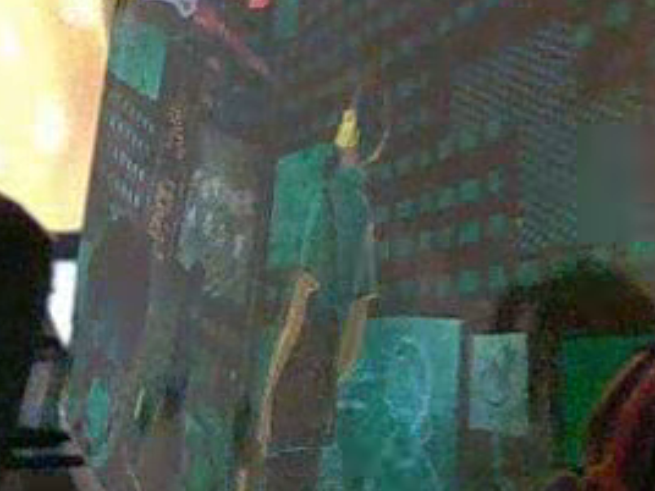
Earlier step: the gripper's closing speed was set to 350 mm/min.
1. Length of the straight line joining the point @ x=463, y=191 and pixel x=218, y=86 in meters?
0.065 meters
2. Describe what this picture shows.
A blurry view of a dark, teal-tinted city-like scene with tall buildings and a figure-like shape topped with yellow, with a bright area at the left and dark shapes at the sides.
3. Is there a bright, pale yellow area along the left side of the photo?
Yes, there is a bright yellowish area at the upper left.
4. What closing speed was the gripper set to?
350 mm/min
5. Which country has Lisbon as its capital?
Portugal
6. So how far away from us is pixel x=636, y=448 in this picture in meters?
0.070 meters
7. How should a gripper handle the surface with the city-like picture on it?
Gently by an edge, without scratching it.
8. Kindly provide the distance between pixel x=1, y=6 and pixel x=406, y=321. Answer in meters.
0.167 meters
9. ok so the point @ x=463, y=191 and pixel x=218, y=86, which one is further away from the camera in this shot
pixel x=218, y=86
